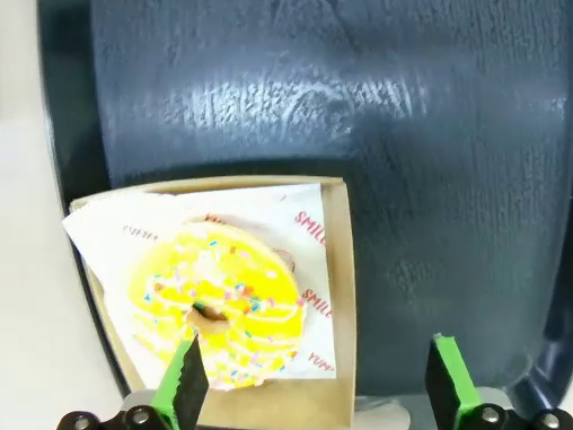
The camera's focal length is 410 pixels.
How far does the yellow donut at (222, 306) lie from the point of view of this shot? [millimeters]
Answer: It's roughly 181 millimeters from the lens.
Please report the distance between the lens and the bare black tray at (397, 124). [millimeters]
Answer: I'd estimate 182 millimeters.
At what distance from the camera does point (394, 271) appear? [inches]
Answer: It's about 8.1 inches away.
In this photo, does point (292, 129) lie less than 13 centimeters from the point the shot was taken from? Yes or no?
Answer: no
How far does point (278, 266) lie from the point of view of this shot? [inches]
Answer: Roughly 6.9 inches from the viewpoint.
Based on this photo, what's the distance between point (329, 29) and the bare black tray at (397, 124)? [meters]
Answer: 0.054 meters or so.
